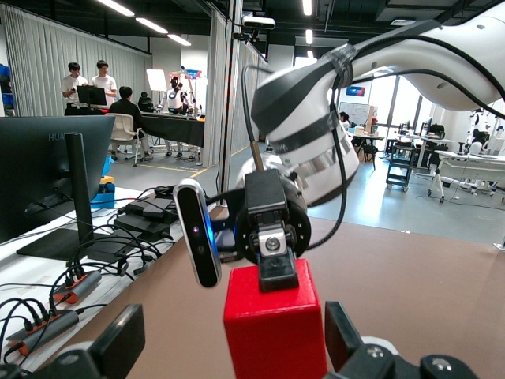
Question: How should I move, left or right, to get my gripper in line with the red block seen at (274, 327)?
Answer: The red block seen at (274, 327)? right.

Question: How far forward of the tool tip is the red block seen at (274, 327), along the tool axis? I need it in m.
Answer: Approx. 0.017 meters.

